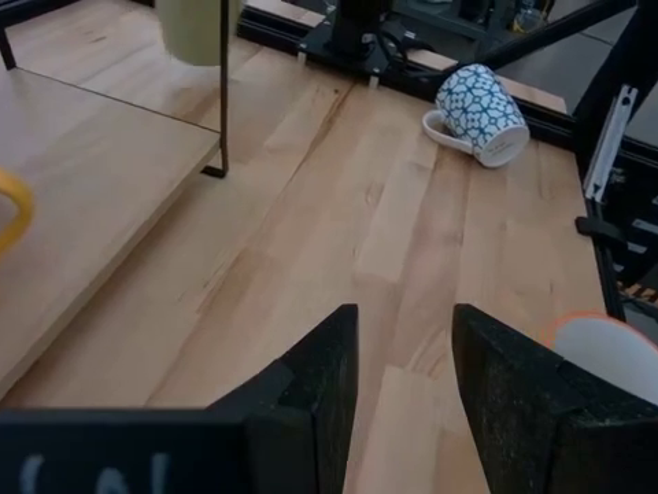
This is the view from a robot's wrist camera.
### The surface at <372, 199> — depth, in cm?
About 45.8cm from the camera.

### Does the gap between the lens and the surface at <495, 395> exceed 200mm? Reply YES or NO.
NO

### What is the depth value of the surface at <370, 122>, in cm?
Close to 56.2cm.

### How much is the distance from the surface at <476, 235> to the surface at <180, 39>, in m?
roughly 0.381m

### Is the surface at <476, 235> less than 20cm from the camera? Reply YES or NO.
NO

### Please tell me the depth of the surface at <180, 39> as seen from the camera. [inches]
Somewhere near 19.5in.

